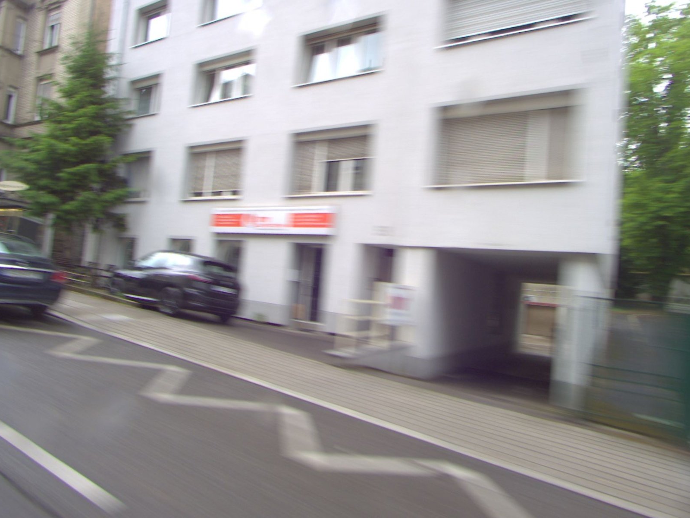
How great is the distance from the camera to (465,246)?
9338 millimetres

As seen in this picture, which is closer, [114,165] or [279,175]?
[279,175]

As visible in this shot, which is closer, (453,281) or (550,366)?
(453,281)

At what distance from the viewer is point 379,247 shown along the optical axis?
1182cm

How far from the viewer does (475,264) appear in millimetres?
13018

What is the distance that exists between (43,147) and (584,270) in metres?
16.2

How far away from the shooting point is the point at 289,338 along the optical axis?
9.84m

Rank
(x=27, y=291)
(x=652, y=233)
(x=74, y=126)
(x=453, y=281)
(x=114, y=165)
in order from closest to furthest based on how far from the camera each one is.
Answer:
(x=27, y=291) < (x=453, y=281) < (x=74, y=126) < (x=114, y=165) < (x=652, y=233)

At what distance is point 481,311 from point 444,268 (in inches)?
157

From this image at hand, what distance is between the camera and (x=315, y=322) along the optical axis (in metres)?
14.7

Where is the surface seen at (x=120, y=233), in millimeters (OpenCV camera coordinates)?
(-8628, -924, 16654)

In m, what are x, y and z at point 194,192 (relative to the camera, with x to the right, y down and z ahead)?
(-5.32, -2.25, 15.25)

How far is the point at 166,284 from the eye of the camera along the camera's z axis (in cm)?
1032

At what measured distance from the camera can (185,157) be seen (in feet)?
49.7

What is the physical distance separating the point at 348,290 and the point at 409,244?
2.21 m

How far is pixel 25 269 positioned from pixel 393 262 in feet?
26.6

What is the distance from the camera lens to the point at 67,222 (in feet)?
48.6

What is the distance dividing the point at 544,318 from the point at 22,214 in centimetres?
3330

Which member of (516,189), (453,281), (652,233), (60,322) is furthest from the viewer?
(652,233)

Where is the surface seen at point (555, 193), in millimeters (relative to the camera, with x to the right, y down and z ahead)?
(4254, -1275, 8517)

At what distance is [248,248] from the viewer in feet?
43.4

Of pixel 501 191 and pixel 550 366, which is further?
pixel 550 366

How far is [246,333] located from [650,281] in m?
32.8
